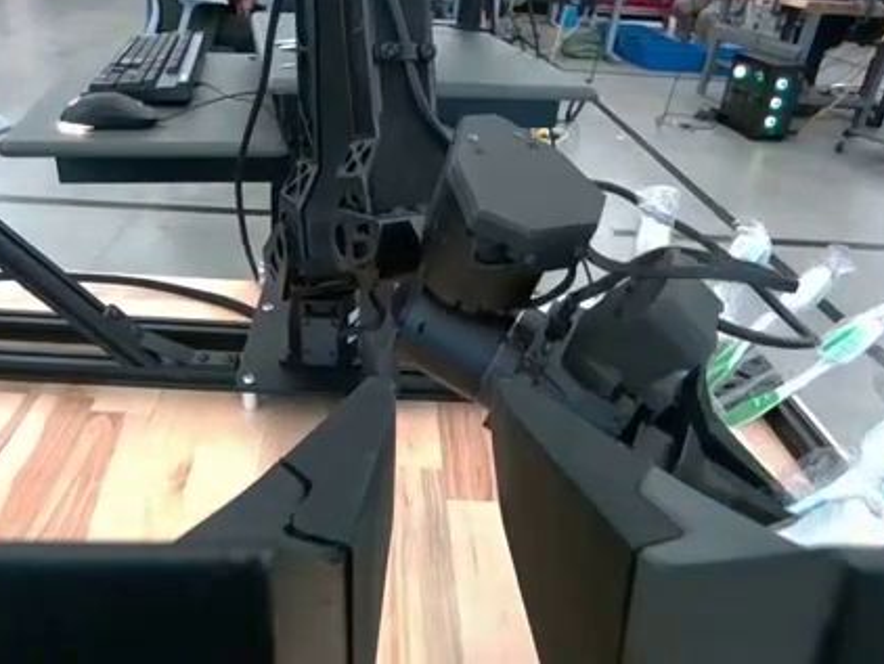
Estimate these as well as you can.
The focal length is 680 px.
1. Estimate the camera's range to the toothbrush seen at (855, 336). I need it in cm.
approximately 36.1 cm
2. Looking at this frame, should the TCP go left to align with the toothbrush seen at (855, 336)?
no
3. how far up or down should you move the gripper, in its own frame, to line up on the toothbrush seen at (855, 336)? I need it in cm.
down 9.5 cm
